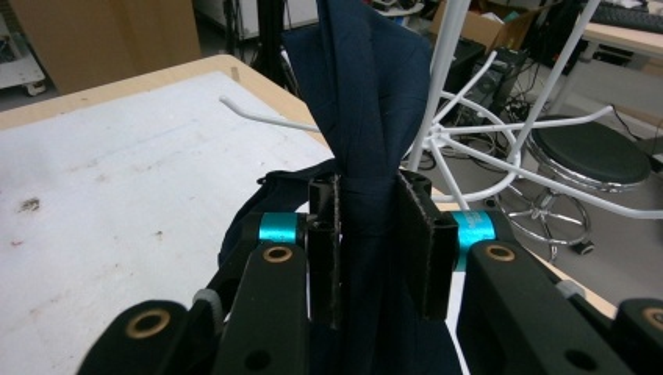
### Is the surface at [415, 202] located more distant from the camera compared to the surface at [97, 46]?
Nope.

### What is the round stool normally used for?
Sitting on.

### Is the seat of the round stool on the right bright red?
No, it's dark, nearly black.

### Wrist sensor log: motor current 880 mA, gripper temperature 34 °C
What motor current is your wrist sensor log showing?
880 mA

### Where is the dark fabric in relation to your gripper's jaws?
The dark fabric is held between your gripper's two jaws.

